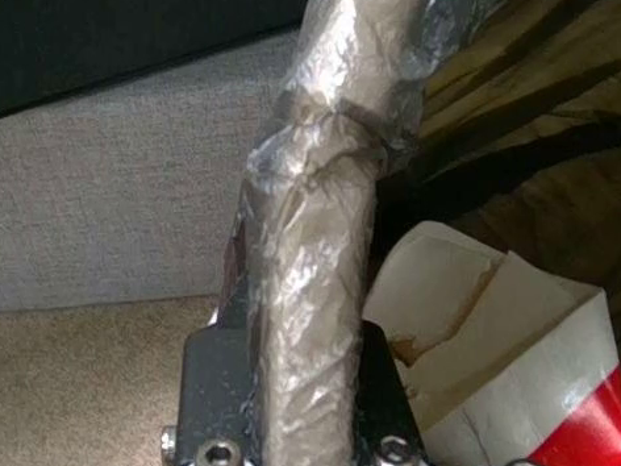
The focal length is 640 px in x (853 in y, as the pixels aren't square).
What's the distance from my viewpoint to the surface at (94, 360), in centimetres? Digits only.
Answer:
52.9
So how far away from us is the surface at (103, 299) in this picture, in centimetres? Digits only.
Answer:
55.7
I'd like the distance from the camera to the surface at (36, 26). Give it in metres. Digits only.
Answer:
0.394
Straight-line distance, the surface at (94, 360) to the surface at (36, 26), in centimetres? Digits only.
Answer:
22.6
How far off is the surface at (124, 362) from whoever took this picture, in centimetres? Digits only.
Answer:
52.8
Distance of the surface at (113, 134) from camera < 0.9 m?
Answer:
yes
